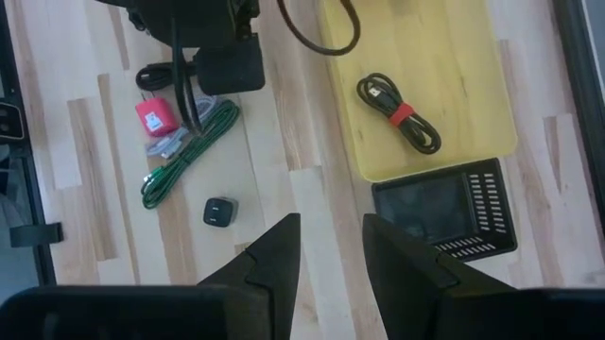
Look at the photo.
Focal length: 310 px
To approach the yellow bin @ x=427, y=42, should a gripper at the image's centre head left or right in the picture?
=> Right.
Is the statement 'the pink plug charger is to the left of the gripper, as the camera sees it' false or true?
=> True.
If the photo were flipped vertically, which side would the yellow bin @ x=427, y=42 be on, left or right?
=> Right.
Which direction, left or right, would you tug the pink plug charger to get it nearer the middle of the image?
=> Right.
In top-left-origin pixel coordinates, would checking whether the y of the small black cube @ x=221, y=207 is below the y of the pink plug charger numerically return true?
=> No.
